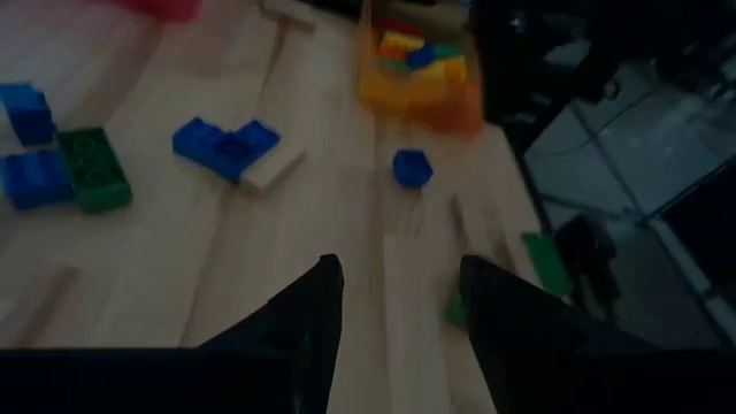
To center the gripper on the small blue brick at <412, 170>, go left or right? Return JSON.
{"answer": "right"}
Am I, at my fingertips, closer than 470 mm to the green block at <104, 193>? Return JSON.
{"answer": true}
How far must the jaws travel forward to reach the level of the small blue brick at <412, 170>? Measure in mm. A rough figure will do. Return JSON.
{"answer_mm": 275}
